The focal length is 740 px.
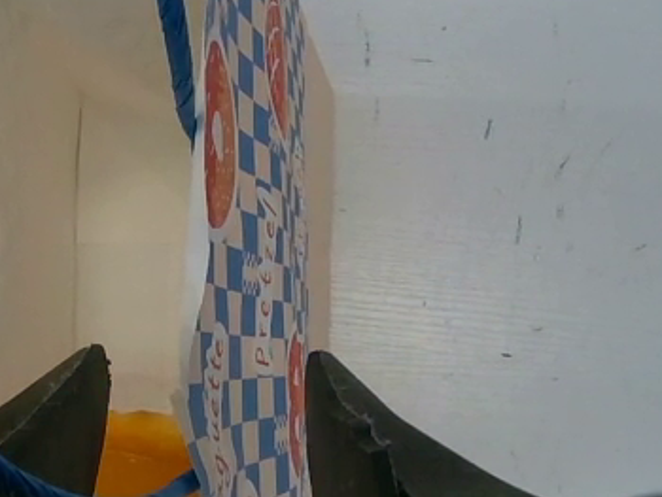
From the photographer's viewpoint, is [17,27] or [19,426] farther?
[17,27]

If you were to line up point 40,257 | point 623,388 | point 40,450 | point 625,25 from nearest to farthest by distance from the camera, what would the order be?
1. point 40,450
2. point 40,257
3. point 623,388
4. point 625,25

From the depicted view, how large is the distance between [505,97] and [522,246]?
0.086m

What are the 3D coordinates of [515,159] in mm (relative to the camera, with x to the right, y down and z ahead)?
(101, -49, 432)

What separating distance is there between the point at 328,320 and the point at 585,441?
150 millimetres

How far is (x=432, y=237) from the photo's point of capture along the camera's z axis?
426mm

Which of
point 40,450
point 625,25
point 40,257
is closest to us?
point 40,450

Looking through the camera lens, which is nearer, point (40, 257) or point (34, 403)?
point (34, 403)

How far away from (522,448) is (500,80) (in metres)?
0.206

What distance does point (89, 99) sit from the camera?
43.4 centimetres

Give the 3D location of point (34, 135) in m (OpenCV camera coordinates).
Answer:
(-0.136, -0.053, 0.330)

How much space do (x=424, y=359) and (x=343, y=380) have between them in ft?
0.966

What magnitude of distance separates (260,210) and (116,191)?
0.278 metres

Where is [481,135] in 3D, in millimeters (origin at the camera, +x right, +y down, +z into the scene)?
(83, -64, 435)

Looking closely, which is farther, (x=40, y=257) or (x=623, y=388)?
(x=623, y=388)

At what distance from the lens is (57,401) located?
0.106 meters

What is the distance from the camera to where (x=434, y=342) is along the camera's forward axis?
0.416 meters

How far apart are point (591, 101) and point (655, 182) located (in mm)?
57

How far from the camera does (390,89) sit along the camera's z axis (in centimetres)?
44.1

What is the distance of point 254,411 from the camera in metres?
0.168

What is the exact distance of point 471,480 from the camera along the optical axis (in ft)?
0.282

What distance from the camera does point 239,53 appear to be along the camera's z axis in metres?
0.160

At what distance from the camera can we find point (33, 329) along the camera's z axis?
32.2 centimetres
